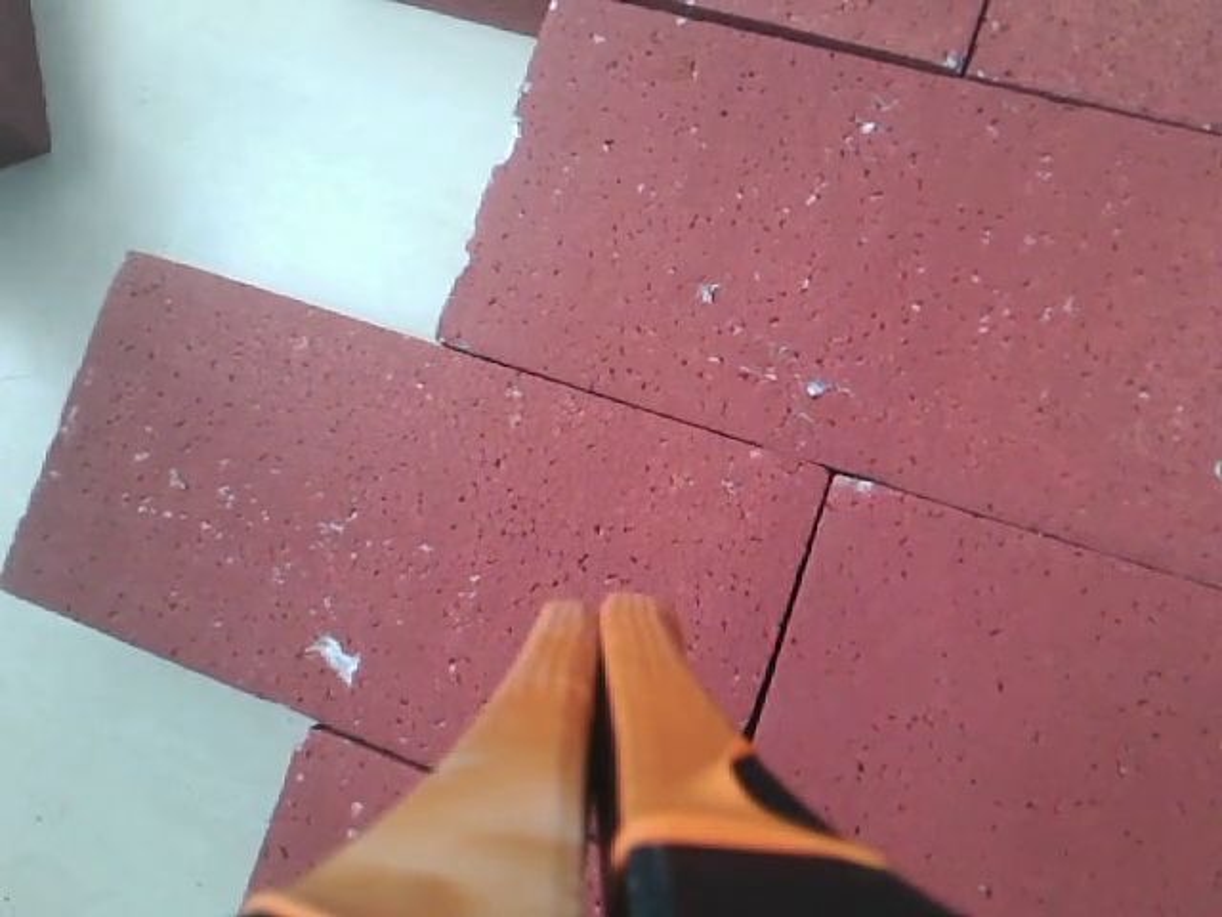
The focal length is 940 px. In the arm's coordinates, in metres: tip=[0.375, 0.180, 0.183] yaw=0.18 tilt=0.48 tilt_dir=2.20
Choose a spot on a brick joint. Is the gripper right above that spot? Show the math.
Brick joint: at (797, 587)
Going straight down, the gripper lands at: (712, 571)
Offset right in the picture ~ 0.024 m
Offset up in the picture ~ -0.004 m
Picture right, in the arm's axes = (cos(yaw), sin(yaw)) = (cos(0.18), sin(0.18)) = (0.984, 0.179)
Picture up, in the arm's axes = (-sin(yaw), cos(yaw)) = (-0.179, 0.984)
Move = offset right * picture right + offset up * picture up = 0.024 * (0.984, 0.179) + (-0.004) * (-0.179, 0.984) = (0.024, 0.000) m
New position = tip + move = (0.375, 0.180) + (0.024, 0.000) = (0.399, 0.180) m
Distance to move = sqrt(0.024**2 + 0.000**2) = 0.024 m
Lined up (within 0.02 m)? 0.024 >= 0.02, so no
